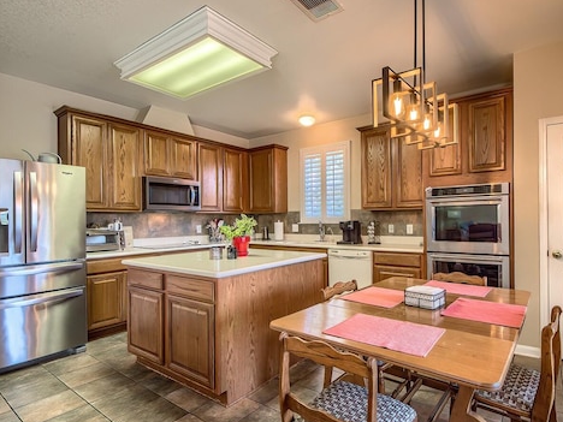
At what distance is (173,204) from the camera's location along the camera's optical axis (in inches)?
181

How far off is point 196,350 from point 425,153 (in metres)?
2.97

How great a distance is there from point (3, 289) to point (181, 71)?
238 cm

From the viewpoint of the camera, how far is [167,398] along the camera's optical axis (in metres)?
2.41

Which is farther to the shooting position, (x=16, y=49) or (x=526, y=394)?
(x=16, y=49)

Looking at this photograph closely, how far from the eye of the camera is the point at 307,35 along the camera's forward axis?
2.64m

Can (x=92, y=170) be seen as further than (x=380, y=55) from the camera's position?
Yes

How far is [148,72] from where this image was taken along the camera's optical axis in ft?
10.1

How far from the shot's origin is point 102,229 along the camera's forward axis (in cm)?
407

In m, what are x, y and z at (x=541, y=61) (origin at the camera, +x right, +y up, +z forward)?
(2.35, 1.34, 2.66)

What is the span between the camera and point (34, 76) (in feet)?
12.1

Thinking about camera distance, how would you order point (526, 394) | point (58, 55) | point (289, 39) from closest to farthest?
1. point (526, 394)
2. point (289, 39)
3. point (58, 55)

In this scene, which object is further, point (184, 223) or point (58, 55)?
point (184, 223)

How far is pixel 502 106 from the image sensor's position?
117 inches

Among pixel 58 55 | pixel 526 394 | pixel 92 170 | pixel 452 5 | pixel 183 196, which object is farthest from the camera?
pixel 183 196

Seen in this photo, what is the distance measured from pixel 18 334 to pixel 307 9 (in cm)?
355

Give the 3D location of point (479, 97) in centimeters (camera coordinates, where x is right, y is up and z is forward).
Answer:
(203, 116, 309)

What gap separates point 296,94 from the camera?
3908 mm

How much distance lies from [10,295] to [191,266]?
1.74m

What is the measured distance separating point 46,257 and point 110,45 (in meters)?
1.97

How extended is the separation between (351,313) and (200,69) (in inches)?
97.6

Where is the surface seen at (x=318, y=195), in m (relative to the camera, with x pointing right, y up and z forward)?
(0.61, 0.25, 5.13)

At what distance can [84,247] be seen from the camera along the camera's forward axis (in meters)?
3.42
